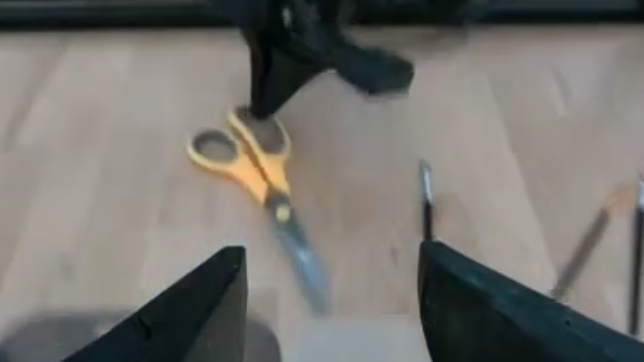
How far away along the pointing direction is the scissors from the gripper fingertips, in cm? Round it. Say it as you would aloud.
thirty-two centimetres
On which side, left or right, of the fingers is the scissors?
left
